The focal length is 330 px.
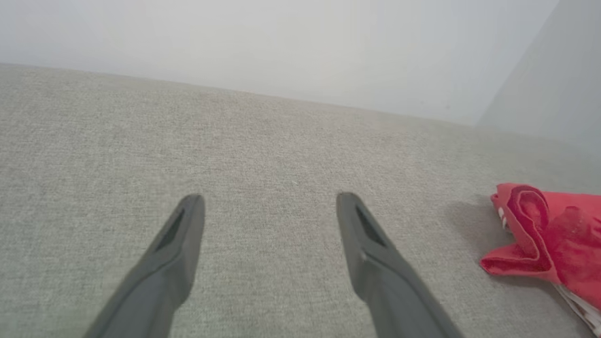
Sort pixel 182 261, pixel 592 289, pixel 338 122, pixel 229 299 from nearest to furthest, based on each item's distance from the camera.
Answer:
pixel 182 261 → pixel 229 299 → pixel 592 289 → pixel 338 122

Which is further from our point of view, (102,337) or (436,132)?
(436,132)

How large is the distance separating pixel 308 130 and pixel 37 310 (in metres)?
0.240

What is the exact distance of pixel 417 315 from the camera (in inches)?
2.66

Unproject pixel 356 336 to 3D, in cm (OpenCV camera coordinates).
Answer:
(2.8, 8.5, 17.6)

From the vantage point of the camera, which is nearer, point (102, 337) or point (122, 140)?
point (102, 337)

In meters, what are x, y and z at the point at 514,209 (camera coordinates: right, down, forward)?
(0.146, 0.027, 0.237)

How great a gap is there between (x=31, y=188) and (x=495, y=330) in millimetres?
288

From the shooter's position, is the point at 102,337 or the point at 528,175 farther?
the point at 528,175

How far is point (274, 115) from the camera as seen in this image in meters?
0.328

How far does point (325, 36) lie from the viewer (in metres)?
0.551

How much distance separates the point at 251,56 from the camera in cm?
53.7

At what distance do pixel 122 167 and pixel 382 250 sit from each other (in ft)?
0.654

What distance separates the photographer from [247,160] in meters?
0.260

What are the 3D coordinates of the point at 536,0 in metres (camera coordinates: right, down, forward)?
(0.440, -0.314, 0.619)

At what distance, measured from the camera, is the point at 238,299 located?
0.172 m

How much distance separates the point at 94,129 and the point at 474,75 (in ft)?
2.298

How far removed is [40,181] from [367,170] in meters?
0.238

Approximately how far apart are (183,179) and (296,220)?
0.082 metres

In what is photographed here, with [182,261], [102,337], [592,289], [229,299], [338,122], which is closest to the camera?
[102,337]

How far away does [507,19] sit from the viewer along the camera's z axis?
62.9 centimetres

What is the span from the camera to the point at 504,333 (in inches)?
8.08

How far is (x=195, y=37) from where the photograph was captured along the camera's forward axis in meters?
0.493
